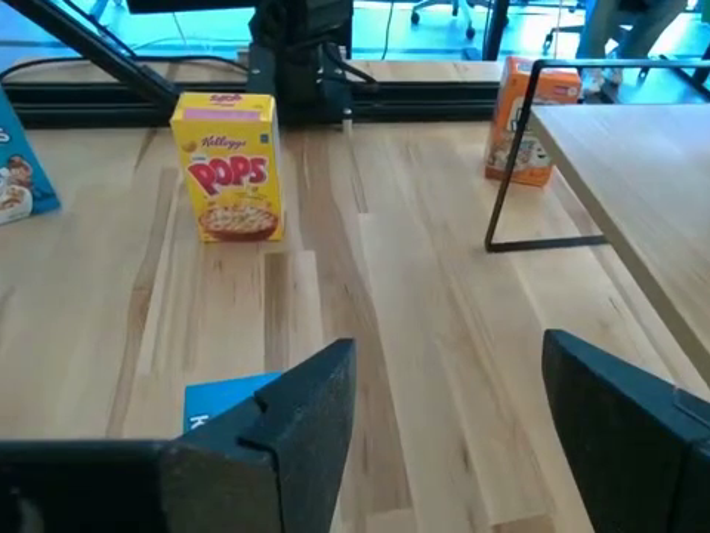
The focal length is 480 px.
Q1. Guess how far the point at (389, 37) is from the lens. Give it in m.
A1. The depth is 2.976 m.

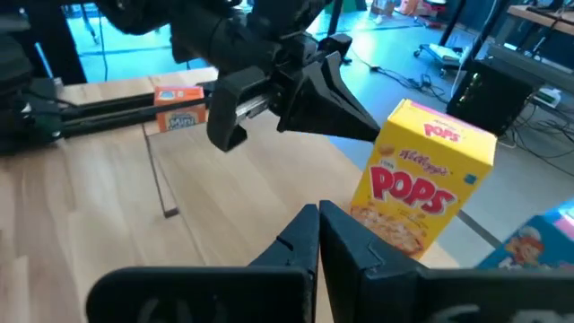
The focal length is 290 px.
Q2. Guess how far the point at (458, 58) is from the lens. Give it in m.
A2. The depth is 3.111 m.

